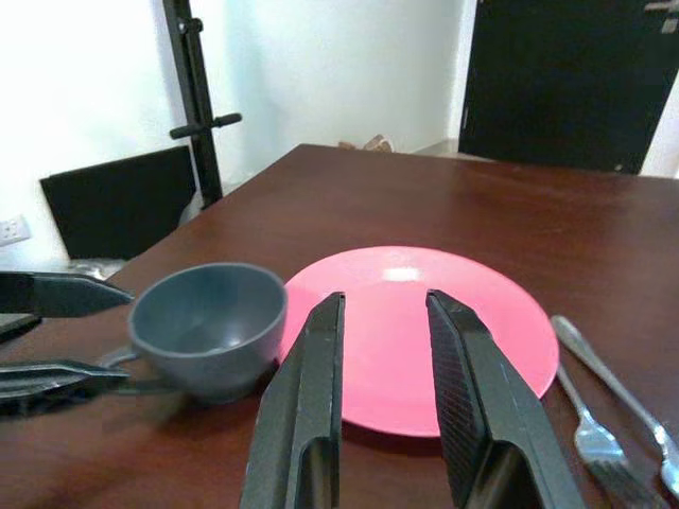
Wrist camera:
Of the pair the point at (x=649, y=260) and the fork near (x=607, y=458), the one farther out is the point at (x=649, y=260).
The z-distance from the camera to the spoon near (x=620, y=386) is two hundred ninety millimetres.
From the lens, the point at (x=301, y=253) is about four hundred sixty-one millimetres away.
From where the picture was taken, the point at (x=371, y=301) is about three hundred seventy-four millimetres away.
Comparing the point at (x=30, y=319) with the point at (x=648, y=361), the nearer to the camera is the point at (x=30, y=319).
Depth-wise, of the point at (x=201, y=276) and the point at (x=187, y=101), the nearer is the point at (x=201, y=276).
